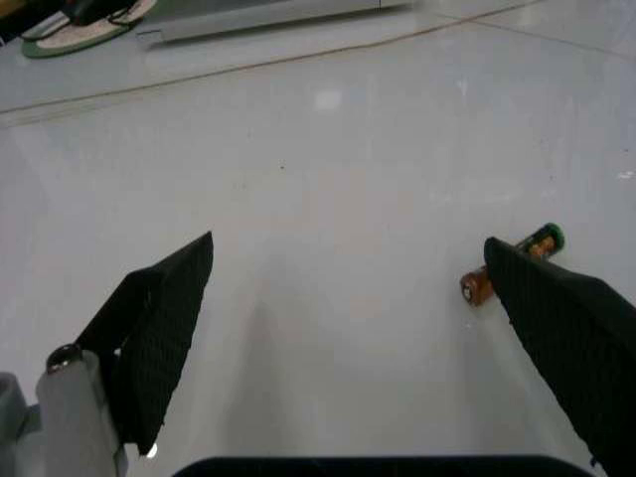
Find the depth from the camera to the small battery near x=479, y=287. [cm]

11.6 cm, roughly.

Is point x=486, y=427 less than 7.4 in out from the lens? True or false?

true

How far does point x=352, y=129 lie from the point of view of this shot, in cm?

It's about 20.0 cm away.

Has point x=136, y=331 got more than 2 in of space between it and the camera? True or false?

true

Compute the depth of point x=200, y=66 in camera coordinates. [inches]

The depth is 11.9 in.

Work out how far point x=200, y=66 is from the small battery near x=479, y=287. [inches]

Approximately 11.3 in.

